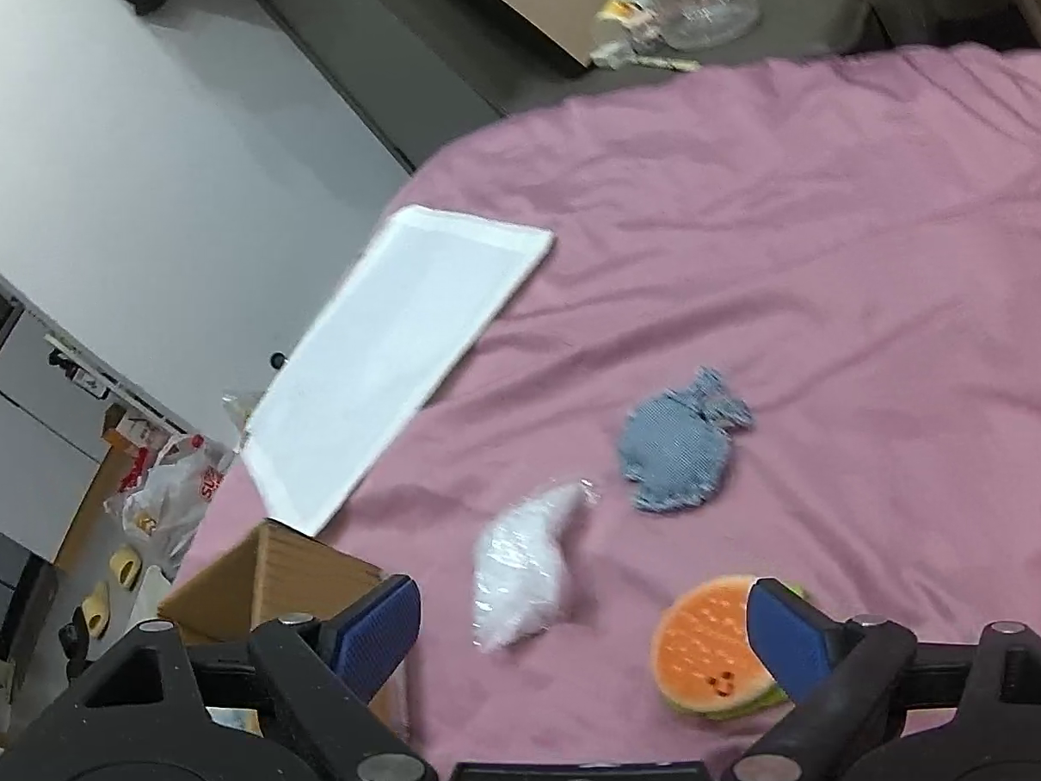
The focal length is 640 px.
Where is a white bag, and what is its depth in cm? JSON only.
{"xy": [525, 570], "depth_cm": 28.1}
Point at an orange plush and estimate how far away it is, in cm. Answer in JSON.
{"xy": [705, 643], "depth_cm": 21.8}
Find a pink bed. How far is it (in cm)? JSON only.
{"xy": [908, 294], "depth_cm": 27.9}
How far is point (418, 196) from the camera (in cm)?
64.6
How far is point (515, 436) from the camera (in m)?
0.37
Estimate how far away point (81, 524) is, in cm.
199.9
